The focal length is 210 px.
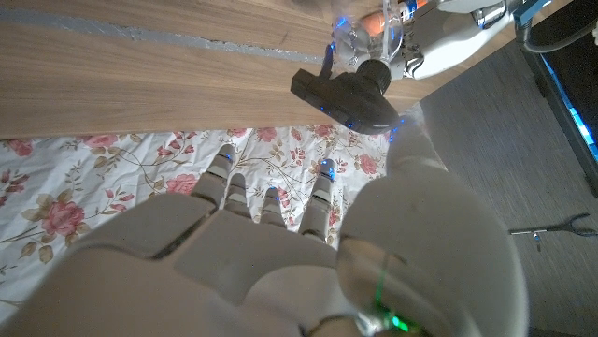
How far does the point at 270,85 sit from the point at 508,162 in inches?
75.01

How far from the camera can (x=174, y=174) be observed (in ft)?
1.570

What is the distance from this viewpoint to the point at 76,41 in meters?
0.256

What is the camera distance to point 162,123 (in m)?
0.456

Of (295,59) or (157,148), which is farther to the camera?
(157,148)

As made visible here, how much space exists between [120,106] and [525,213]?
225.5cm

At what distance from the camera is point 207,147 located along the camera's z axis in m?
0.533

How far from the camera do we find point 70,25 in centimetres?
24.0

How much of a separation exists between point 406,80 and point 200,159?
63.4cm

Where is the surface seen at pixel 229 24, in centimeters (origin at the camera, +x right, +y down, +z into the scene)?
(-10.4, -19.9, 29.8)

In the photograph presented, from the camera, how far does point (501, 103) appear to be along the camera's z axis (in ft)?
4.973

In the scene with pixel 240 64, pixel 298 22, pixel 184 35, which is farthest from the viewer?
pixel 240 64

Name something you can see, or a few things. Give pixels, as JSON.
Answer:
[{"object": "bottle", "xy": [363, 39]}]

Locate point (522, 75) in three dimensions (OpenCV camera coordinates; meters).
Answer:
(1.504, -0.633, 1.427)

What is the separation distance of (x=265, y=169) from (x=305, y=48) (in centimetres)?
30.2

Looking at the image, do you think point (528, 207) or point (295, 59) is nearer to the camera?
point (295, 59)

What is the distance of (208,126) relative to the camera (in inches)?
20.80

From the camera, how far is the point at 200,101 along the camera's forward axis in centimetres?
42.9
